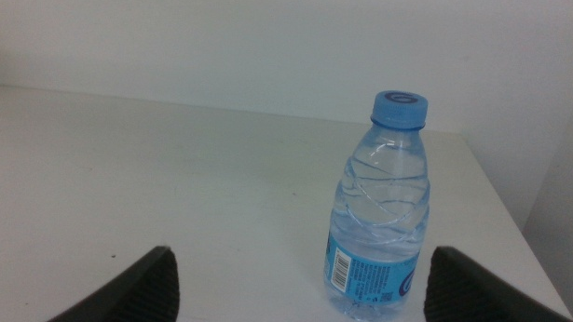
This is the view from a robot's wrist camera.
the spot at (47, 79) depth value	65.2 centimeters.
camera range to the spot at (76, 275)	32.2 centimeters.
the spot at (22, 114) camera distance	58.4 centimeters.
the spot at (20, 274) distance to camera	31.8 centimeters.
